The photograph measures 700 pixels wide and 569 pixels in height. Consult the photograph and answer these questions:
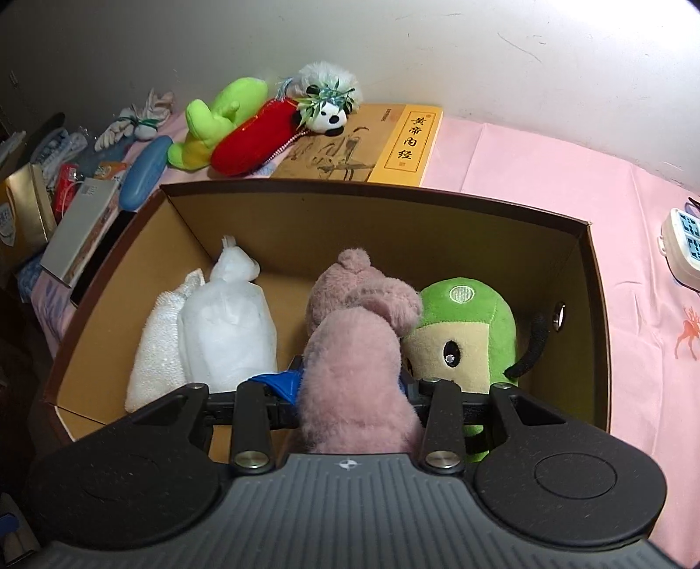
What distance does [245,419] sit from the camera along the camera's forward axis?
7.1 cm

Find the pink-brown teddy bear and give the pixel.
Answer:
[359, 350]

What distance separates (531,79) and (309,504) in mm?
479

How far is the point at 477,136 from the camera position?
384 millimetres

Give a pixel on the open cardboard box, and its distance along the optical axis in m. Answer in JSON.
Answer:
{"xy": [372, 197], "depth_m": 0.198}

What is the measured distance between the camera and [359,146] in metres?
0.386

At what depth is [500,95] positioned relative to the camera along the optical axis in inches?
14.11

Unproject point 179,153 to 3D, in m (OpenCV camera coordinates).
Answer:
(-0.273, -0.211, 0.443)

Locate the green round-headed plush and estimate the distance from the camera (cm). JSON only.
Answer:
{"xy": [464, 333], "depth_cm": 16.9}

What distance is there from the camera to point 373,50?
374 mm

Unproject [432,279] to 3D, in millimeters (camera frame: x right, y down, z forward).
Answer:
(64, -4, 244)

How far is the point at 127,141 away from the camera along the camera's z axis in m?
0.573

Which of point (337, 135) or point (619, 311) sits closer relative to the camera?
point (619, 311)

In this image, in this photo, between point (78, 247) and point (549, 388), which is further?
point (78, 247)

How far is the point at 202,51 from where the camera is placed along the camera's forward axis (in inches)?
17.39

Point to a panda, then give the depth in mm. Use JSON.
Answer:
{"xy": [328, 105], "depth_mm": 393}

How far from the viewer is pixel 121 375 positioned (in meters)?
0.220

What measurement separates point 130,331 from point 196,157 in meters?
0.311

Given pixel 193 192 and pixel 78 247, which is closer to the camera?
pixel 193 192

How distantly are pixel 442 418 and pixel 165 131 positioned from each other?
0.734 metres

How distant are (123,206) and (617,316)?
0.654 meters
